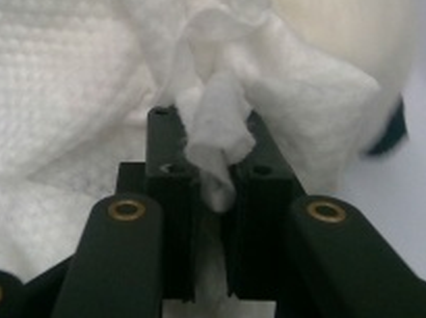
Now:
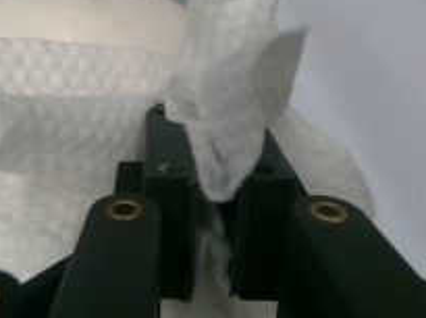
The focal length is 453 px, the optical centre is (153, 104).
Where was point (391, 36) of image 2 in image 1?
out of view
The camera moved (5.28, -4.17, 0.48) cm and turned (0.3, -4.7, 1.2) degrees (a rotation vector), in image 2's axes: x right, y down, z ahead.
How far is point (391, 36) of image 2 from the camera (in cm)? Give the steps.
Match in image 1: out of view, so can't triangulate
Depth ≈ 23.7 cm
